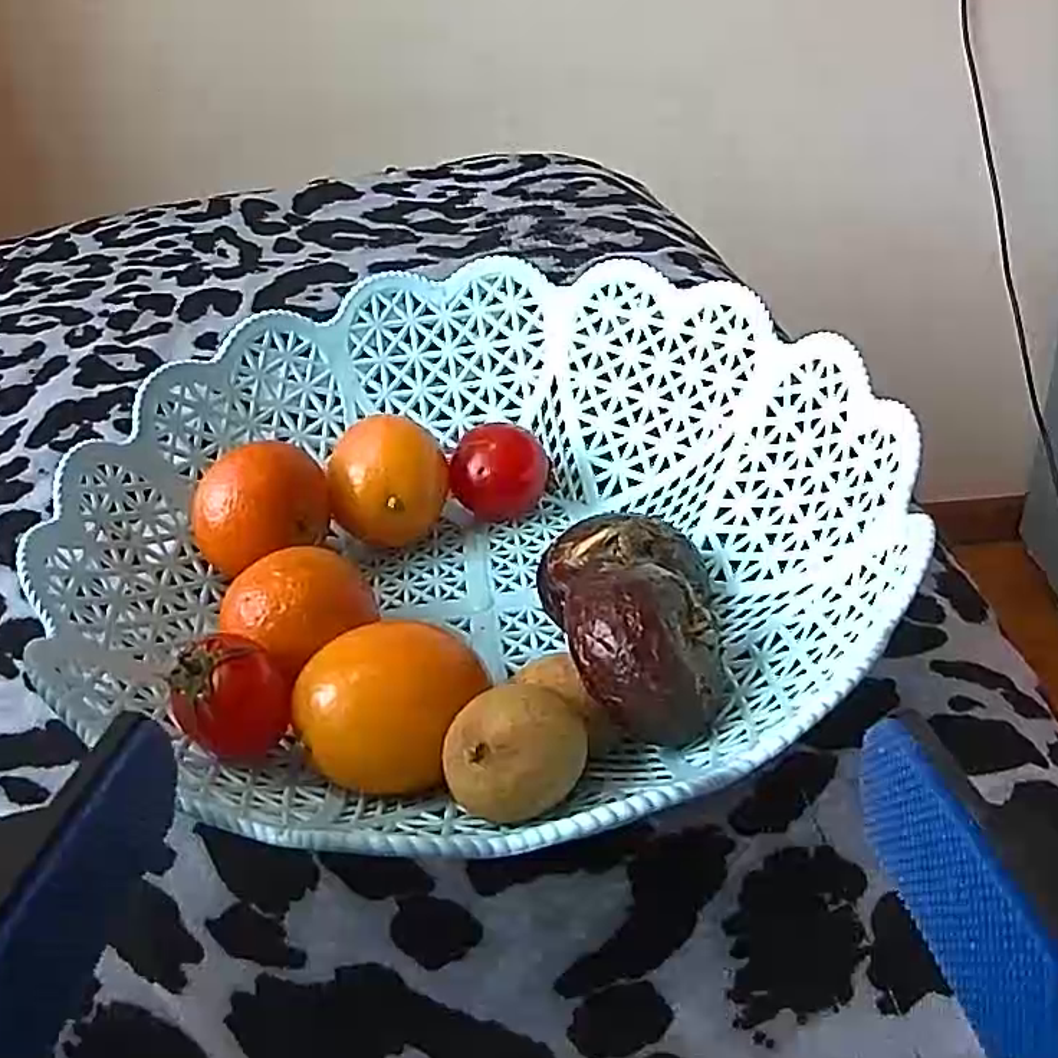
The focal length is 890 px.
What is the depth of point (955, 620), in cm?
21.6
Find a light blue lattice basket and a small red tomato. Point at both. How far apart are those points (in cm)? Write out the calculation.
Light blue lattice basket: at (666, 401), depth ≈ 27.2 cm
Small red tomato: at (499, 473), depth ≈ 25.5 cm
Gap across the image ≈ 5.6 cm
Depth gap = 27.2 - 25.5 = 1.7 cm
Straight-line distance = √(gap across the image² + depth gap²) = √(5.6² + 1.7²) = 5.9 cm
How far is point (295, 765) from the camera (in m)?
0.184
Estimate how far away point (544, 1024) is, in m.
0.139
